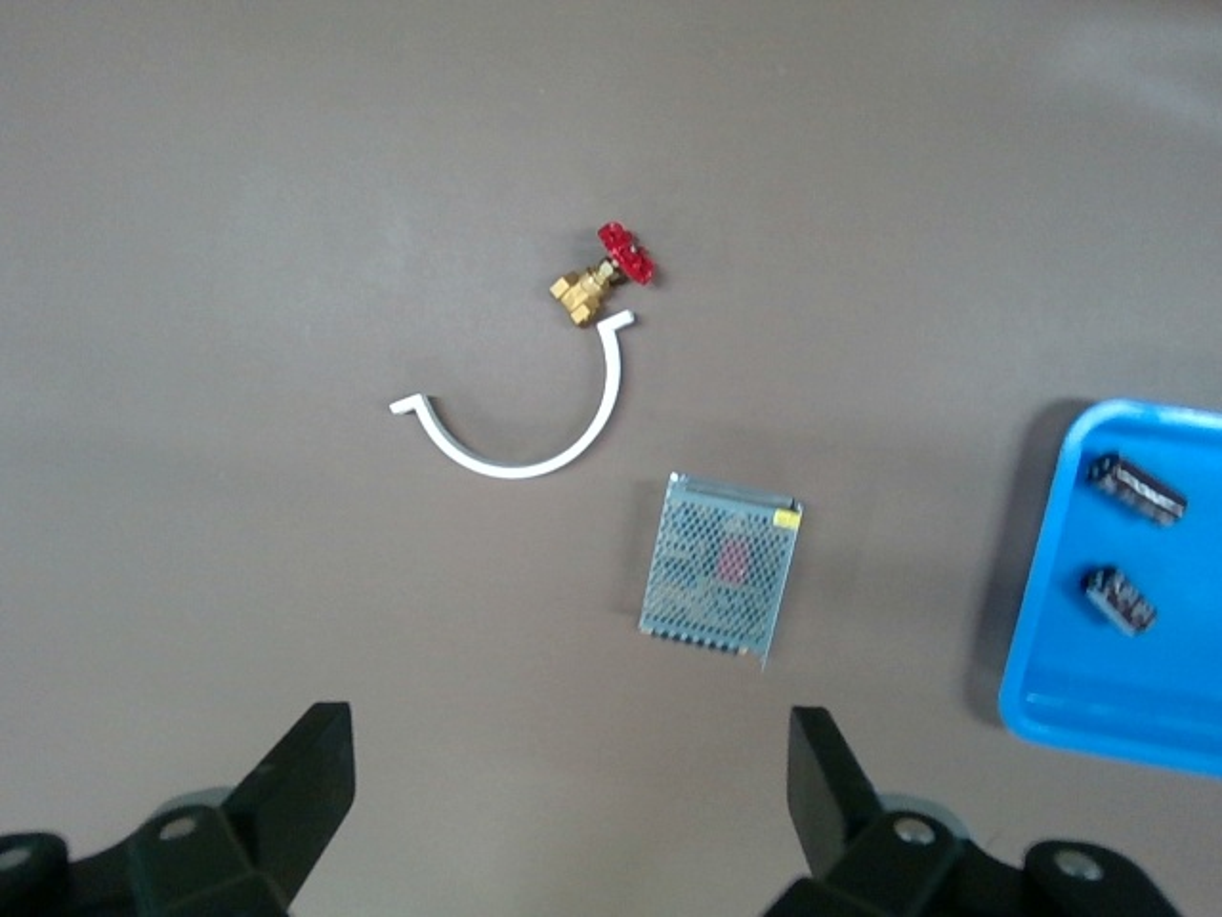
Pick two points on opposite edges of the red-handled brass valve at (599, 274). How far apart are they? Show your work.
Real size ≈ 7.1 cm
Edge pixels: (562, 304), (639, 244)
Apparent size = √((639 - 562)² + (304 - 244)²) = 98 px
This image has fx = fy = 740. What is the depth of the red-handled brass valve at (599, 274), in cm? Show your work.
Depth = focal length × real size / apparent size = 740 × 7.1 / 98 = 53.6 cm
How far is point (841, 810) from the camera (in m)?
0.115
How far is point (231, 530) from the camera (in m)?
0.619
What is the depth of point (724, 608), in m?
0.557
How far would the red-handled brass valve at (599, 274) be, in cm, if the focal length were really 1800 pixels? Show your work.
Depth = focal length × real size / apparent size = 1800 × 7.1 / 98 = 130.4 cm
